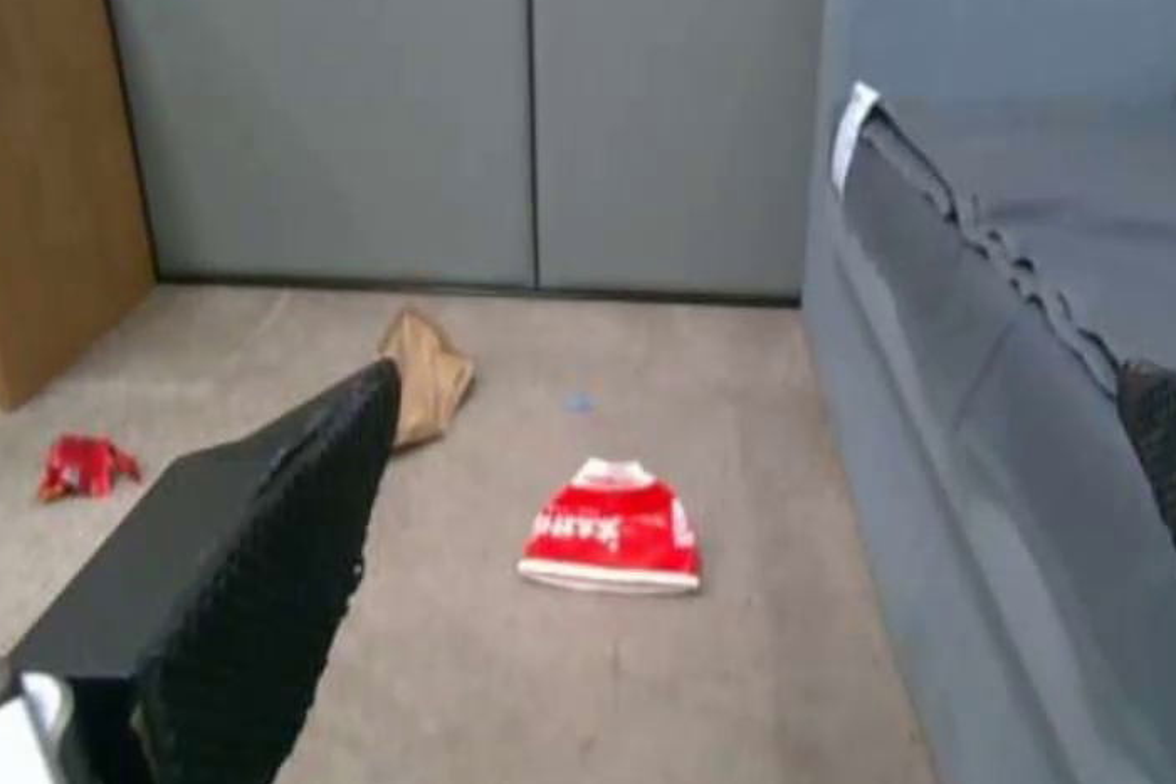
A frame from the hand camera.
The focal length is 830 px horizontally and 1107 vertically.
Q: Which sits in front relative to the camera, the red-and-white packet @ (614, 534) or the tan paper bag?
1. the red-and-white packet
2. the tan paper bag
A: 1
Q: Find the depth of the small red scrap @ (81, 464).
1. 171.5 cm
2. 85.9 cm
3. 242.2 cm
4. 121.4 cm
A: 2
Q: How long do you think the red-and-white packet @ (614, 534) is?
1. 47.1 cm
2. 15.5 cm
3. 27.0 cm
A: 2
